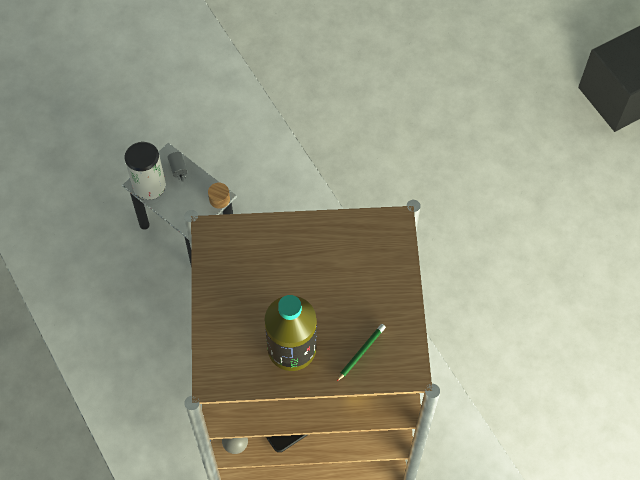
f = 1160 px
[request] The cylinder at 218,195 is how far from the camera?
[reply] approx. 2.29 m
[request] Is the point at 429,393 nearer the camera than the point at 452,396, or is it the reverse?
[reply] the point at 429,393
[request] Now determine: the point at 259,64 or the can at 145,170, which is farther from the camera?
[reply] the point at 259,64
